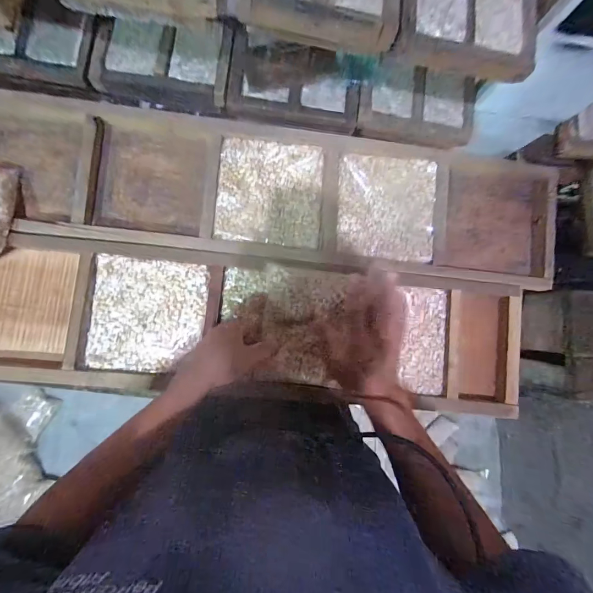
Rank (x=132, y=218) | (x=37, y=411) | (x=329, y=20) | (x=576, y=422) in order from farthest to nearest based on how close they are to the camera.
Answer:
1. (x=576, y=422)
2. (x=37, y=411)
3. (x=132, y=218)
4. (x=329, y=20)

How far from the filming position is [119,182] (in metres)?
0.557

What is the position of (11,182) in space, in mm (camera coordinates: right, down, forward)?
(-440, -175, 516)

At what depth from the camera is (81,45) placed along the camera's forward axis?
581mm

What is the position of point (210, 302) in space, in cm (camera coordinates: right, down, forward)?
(-13.6, 0.9, 52.9)

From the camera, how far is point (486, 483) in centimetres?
137.0

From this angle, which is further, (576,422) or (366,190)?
(576,422)

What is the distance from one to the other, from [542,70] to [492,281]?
368 mm

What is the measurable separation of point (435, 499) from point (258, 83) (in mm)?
693

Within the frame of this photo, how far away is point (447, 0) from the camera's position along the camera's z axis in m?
0.497

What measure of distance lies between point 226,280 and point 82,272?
0.707 feet

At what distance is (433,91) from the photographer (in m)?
0.626

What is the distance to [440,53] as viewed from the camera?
51.4cm

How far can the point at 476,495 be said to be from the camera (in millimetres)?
1350

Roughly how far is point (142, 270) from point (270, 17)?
417 mm

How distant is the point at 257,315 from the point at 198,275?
11.4 cm

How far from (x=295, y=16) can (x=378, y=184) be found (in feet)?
0.885

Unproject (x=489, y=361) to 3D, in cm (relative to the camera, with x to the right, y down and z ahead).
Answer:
(34.5, 11.5, 59.6)

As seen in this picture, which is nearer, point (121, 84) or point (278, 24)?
point (278, 24)

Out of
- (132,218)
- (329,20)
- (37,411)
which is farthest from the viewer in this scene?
(37,411)

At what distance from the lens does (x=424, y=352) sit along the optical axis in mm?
559

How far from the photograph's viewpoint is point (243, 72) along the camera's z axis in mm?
599
